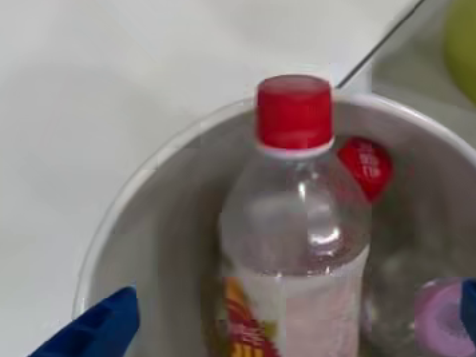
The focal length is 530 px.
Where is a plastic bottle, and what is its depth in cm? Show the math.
Pixel: (293, 281)
Endpoints: (221, 274), (361, 280)
Size in the image = √((361 - 221)² + (280 - 274)²) = 140 px
Actual size ≈ 6.3 cm
Depth = focal length × actual size / size in the image = 530 × 6.3 / 140 = 23.9 cm
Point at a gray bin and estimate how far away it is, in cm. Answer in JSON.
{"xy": [147, 202], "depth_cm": 24.7}
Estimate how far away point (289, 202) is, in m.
0.219
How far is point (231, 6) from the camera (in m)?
0.486
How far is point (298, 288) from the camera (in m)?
0.220
